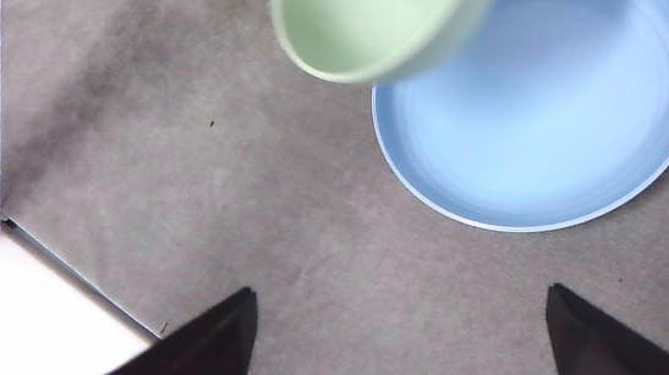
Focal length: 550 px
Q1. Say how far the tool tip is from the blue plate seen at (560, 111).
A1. About 10.1 inches.

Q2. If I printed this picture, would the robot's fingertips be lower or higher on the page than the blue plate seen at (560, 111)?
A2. Lower.

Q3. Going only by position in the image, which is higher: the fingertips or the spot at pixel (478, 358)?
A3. The fingertips.

